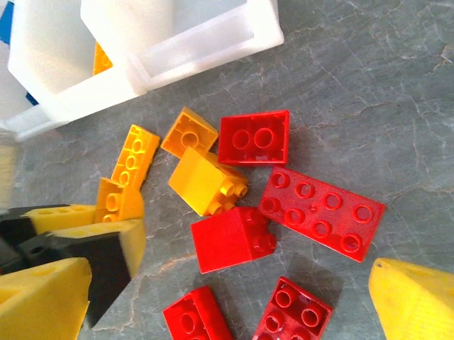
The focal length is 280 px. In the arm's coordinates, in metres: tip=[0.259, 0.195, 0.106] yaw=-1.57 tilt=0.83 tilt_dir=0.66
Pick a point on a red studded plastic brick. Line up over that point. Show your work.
Red studded plastic brick: at (331, 215)
Going straight down, the gripper lands at: (314, 247)
Error right in the image ≈ 0.016 m
Error up in the image ≈ 0.018 m
Image right, in the arm's axes = (cos(yaw), sin(yaw)) = (cos(-1.57), sin(-1.57)) = (0.001, -1.000)
Image up, in the arm's axes = (-sin(yaw), cos(yaw)) = (1.000, 0.001)
Move = error right × image right + error up × image up = 0.016 × (0.001, -1.000) + 0.018 × (1.000, 0.001) = (0.018, -0.016) m
Target = tip + move = (0.259, 0.195) + (0.018, -0.016) = (0.277, 0.179) m
Length of the move = √(0.018² + (-0.016)²) = 0.024 m
Already lined up (within 0.02 m)? 0.024 ≥ 0.02, so no
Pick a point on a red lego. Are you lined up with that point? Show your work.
Red lego: at (234, 237)
Going straight down, the gripper lands at: (314, 247)
Error right in the image ≈ -0.037 m
Error up in the image ≈ 0.006 m
Image right, in the arm's axes = (cos(yaw), sin(yaw)) = (cos(-1.57), sin(-1.57)) = (0.001, -1.000)
Image up, in the arm's axes = (-sin(yaw), cos(yaw)) = (1.000, 0.001)
Move = error right × image right + error up × image up = -0.037 × (0.001, -1.000) + 0.006 × (1.000, 0.001) = (0.006, 0.037) m
Target = tip + move = (0.259, 0.195) + (0.006, 0.037) = (0.265, 0.232) m
Length of the move = √(0.006² + 0.037²) = 0.037 m
Lined up (within 0.02 m)? 0.037 ≥ 0.02, so no
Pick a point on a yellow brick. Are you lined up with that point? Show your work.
Yellow brick: at (208, 185)
Going straight down, the gripper lands at: (314, 247)
Error right in the image ≈ -0.055 m
Error up in the image ≈ 0.037 m
Image right, in the arm's axes = (cos(yaw), sin(yaw)) = (cos(-1.57), sin(-1.57)) = (0.001, -1.000)
Image up, in the arm's axes = (-sin(yaw), cos(yaw)) = (1.000, 0.001)
Move = error right × image right + error up × image up = -0.055 × (0.001, -1.000) + 0.037 × (1.000, 0.001) = (0.037, 0.055) m
Target = tip + move = (0.259, 0.195) + (0.037, 0.055) = (0.296, 0.250) m
Length of the move = √(0.037² + 0.055²) = 0.066 m
Lined up (within 0.02 m)? 0.066 ≥ 0.02, so no
